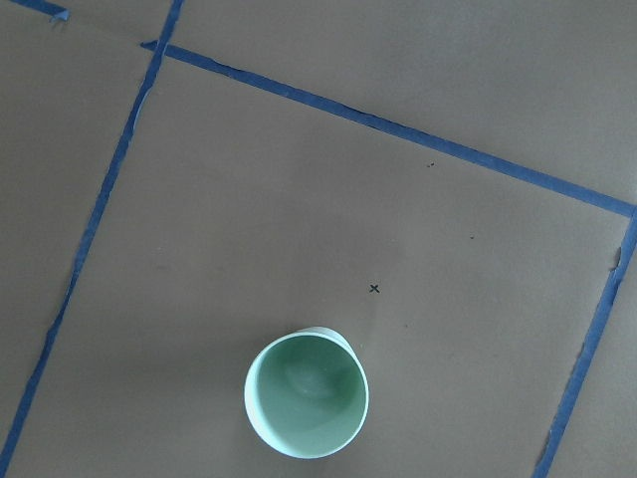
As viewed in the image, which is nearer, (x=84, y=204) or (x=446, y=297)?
(x=446, y=297)

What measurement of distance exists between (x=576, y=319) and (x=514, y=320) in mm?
46

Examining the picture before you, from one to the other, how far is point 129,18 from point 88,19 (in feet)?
0.122

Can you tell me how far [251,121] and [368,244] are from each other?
0.137 m

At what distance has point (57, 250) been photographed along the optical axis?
0.385 meters

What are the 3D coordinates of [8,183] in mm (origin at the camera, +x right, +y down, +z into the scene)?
(-265, -46, 390)

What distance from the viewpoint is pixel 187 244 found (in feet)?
1.229

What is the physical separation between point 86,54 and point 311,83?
193 mm

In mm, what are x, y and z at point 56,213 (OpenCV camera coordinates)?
(-221, -20, 386)

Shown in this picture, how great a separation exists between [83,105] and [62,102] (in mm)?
19

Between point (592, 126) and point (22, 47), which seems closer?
point (592, 126)

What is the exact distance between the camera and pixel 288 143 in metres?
0.369

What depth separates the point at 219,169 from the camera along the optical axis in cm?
37.4

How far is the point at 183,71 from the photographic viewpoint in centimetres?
37.9

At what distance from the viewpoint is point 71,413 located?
37.9 cm

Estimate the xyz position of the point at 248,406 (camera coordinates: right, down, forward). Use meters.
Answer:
(-0.044, 0.103, 0.281)

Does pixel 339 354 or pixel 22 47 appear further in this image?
pixel 22 47

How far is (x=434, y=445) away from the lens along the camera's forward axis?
0.353 metres

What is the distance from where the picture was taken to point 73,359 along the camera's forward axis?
1.247 feet

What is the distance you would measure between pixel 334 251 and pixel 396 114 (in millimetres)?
119

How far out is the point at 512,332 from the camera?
350mm
